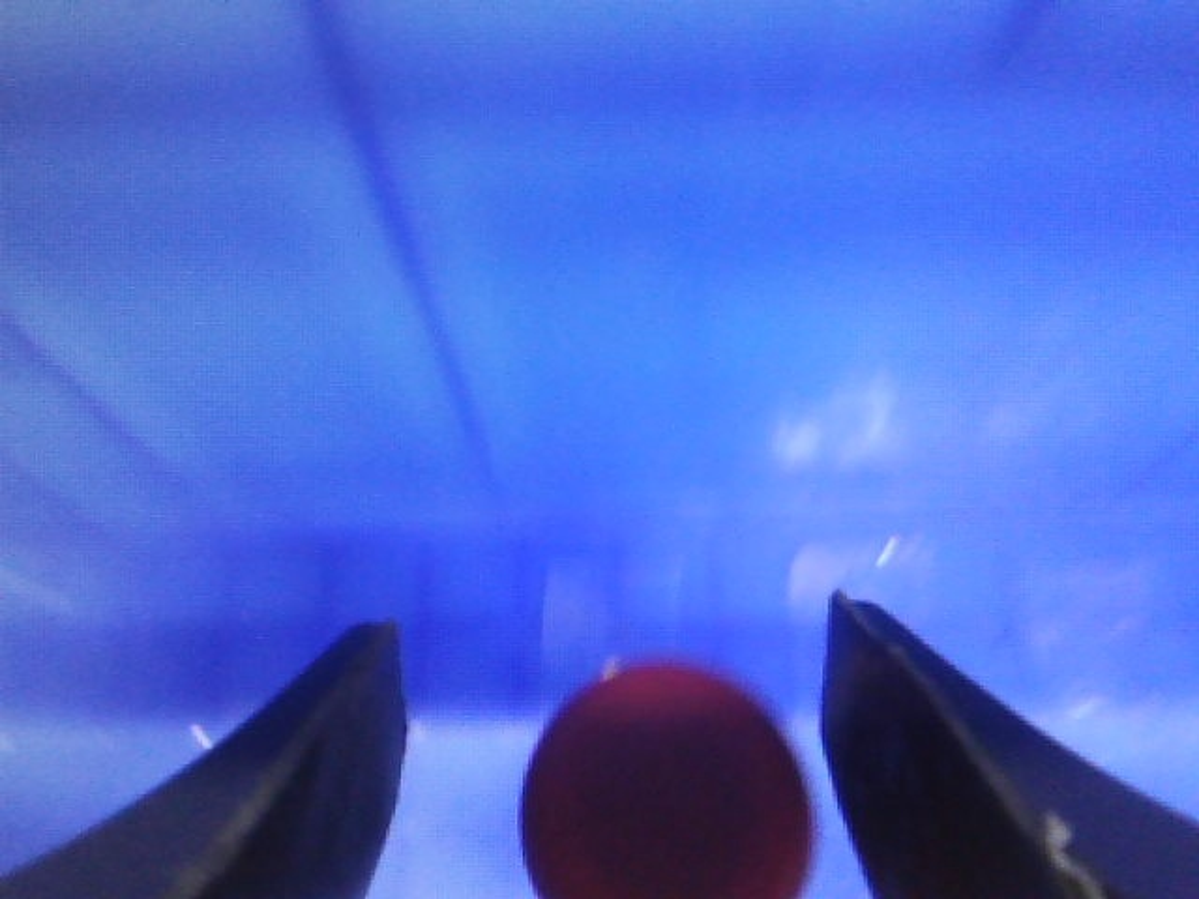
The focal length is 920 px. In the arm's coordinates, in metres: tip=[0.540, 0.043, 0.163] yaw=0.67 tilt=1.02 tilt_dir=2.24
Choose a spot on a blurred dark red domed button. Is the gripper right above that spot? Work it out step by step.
Blurred dark red domed button: at (669, 783)
Going straight down, the gripper lands at: (617, 721)
Error right in the image ~ 0.007 m
Error up in the image ~ -0.008 m
Image right, in the arm's axes = (cos(yaw), sin(yaw)) = (cos(0.67), sin(0.67)) = (0.784, 0.621)
Image up, in the arm's axes = (-sin(yaw), cos(yaw)) = (-0.621, 0.784)
Move = error right * image right + error up * image up = 0.007 * (0.784, 0.621) + (-0.008) * (-0.621, 0.784) = (0.010, -0.002) m
Goal = tip + move = (0.540, 0.043) + (0.010, -0.002) = (0.550, 0.041) m
Distance to move = sqrt(0.010**2 + (-0.002)**2) = 0.010 m
Lined up (within 0.02 m)? 0.010 < 0.02, so yes
